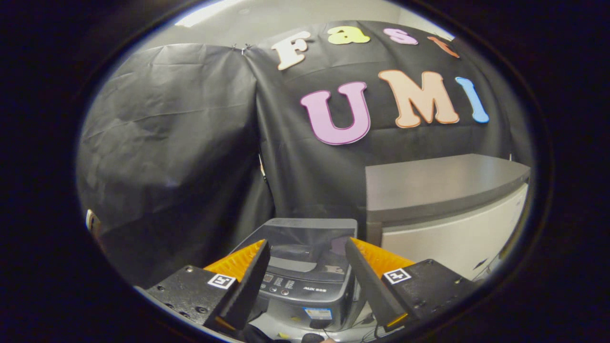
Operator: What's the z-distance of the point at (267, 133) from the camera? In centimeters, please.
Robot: 41 cm
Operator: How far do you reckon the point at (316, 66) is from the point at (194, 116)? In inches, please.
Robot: 14 in
